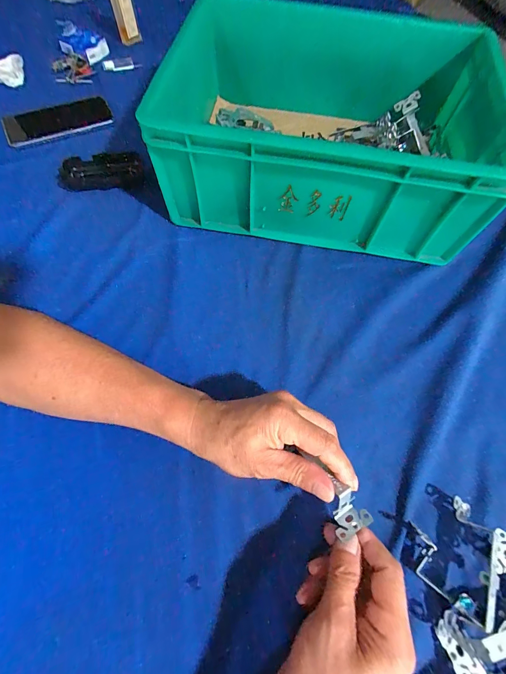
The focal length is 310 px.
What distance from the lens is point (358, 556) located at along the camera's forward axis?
243 millimetres

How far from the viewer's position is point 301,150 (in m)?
0.305

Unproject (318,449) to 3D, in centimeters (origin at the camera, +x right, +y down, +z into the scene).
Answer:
(5.1, 8.8, 24.5)

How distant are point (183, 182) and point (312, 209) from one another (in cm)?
16.0

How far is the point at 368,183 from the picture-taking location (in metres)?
0.330

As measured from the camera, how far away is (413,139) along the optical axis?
430 mm

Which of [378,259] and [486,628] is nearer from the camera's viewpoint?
[486,628]

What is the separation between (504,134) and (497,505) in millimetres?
397

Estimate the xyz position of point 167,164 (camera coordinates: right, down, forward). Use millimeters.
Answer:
(-95, -193, 344)

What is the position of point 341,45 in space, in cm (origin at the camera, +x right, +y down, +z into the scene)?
(13.4, -44.3, 45.5)

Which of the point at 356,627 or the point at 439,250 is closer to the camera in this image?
the point at 356,627

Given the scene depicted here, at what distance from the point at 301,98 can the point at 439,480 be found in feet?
2.109

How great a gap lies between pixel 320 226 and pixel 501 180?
0.616 ft

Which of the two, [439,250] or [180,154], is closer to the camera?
[180,154]

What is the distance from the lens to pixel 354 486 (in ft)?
0.816

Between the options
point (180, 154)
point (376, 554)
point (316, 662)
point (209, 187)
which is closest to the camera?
point (316, 662)

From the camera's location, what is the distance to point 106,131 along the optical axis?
0.497m

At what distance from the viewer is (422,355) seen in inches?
14.22

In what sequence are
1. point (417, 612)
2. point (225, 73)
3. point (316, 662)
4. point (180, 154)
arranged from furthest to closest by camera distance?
point (225, 73) → point (180, 154) → point (417, 612) → point (316, 662)

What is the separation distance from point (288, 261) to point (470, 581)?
0.381 metres

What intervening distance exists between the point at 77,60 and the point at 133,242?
0.423 meters

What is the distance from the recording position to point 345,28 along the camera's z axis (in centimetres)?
42.8

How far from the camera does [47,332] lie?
0.294 m
